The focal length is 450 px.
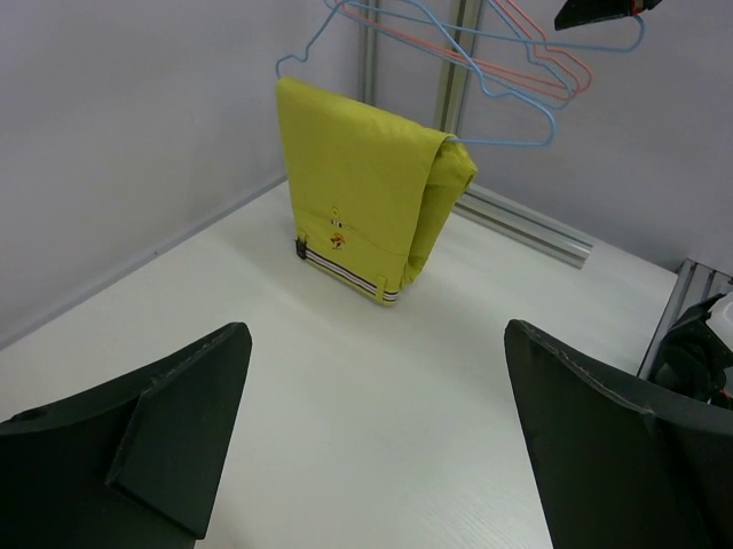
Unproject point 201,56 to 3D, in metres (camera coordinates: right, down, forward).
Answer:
(-0.257, -0.328, 0.665)

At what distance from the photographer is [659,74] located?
2.190 feet

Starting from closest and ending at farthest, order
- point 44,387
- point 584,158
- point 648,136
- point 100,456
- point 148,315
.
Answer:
1. point 100,456
2. point 44,387
3. point 148,315
4. point 648,136
5. point 584,158

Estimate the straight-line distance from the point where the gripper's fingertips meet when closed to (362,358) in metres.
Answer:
0.486

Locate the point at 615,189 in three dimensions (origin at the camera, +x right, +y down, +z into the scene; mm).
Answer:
(441, -156, 804)

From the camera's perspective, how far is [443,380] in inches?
23.89

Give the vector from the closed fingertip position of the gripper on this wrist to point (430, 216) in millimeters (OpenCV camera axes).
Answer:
(72, -93, 419)

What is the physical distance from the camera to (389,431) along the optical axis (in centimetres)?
55.4

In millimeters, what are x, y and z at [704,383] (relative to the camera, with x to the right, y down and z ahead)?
(388, 127, 515)

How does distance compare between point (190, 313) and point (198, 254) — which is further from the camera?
point (198, 254)

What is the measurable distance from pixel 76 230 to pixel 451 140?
54.4 centimetres

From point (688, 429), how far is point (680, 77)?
786mm

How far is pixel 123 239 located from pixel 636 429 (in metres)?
0.778

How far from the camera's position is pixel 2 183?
538 mm

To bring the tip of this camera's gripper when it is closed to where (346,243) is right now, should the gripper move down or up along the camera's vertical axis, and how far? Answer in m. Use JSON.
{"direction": "up", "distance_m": 0.067}

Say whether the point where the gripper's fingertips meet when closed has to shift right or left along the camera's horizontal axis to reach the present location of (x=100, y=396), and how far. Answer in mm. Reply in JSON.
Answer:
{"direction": "left", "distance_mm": 54}

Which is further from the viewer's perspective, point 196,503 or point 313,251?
point 313,251

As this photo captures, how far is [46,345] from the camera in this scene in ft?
2.010

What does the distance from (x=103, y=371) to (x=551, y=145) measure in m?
0.819

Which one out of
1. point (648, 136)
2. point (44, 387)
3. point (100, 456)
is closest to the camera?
point (100, 456)

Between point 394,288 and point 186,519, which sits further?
point 394,288

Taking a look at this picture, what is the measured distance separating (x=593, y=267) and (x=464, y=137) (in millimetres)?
370

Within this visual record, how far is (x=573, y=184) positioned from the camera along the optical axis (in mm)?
848

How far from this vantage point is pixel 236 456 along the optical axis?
0.523 meters

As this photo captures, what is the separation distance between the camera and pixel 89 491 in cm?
6.9

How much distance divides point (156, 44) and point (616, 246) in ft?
2.787

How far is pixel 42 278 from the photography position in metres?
0.632
